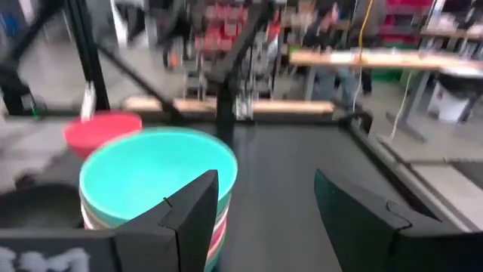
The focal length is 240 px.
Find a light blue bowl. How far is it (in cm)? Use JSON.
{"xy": [136, 170], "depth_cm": 28.3}
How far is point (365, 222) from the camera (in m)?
0.068
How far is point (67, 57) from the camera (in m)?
4.242
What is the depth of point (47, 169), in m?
0.489
